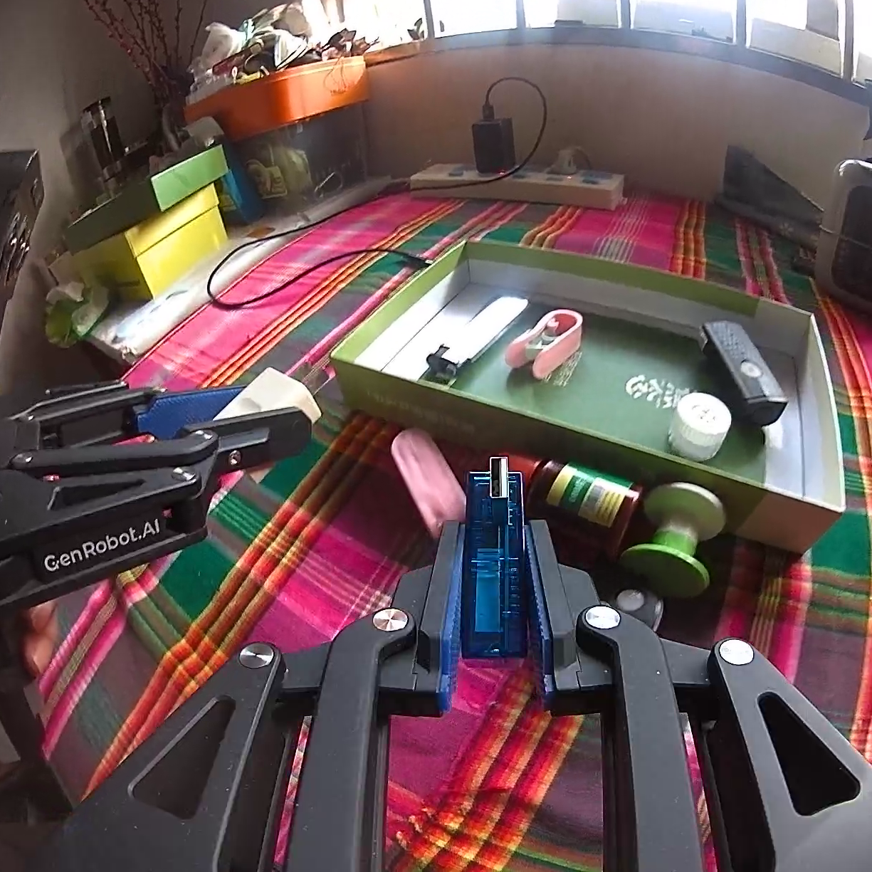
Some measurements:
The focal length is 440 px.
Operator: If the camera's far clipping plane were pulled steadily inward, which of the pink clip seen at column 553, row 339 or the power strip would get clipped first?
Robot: The power strip
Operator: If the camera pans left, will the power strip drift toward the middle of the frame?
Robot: No
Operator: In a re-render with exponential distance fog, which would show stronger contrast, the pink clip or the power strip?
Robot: The pink clip
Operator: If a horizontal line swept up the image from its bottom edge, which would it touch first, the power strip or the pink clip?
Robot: The pink clip
